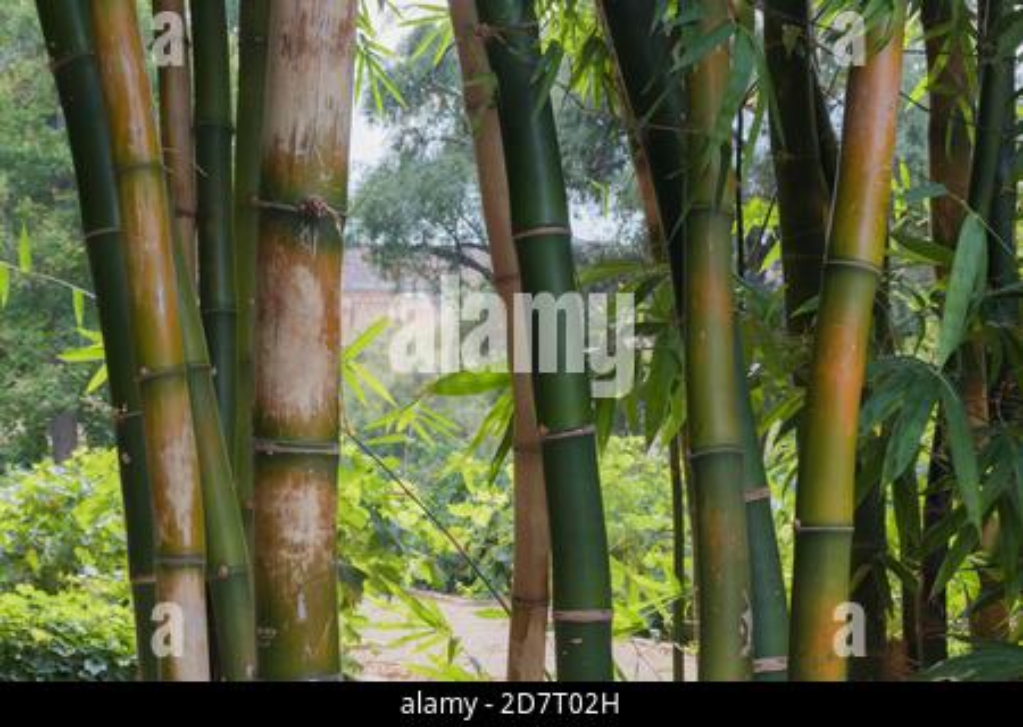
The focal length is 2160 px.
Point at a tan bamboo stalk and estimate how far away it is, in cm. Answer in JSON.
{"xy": [844, 360], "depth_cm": 278.0}
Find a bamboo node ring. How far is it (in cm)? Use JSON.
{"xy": [294, 446], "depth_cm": 276.9}
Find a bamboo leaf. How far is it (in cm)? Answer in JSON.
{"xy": [962, 287], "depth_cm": 297.2}
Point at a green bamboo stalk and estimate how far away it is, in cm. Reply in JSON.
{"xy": [217, 505], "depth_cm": 291.5}
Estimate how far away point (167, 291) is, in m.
2.791
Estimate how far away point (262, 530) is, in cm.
278.4
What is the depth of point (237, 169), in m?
3.372
